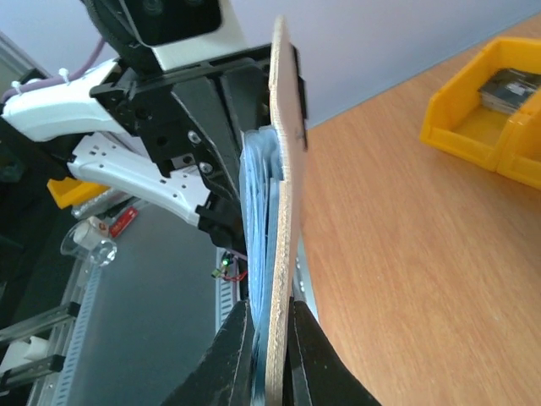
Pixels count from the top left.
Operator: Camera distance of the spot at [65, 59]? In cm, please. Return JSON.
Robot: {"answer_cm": 62.0}
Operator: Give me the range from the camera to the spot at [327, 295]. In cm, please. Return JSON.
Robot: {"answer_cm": 47.2}
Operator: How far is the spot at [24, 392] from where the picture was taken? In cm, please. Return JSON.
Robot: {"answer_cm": 68.0}
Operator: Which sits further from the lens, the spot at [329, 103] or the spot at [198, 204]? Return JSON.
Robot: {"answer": "spot at [329, 103]"}
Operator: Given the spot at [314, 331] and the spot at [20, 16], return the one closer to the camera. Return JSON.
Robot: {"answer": "spot at [314, 331]"}
